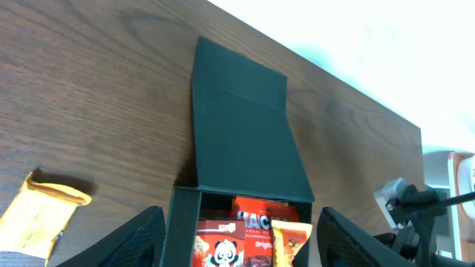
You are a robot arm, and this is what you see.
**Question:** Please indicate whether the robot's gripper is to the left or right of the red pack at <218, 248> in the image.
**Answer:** right

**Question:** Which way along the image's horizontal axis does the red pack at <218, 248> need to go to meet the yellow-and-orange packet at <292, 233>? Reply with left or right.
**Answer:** right

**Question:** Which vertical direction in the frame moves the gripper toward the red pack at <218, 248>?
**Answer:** down

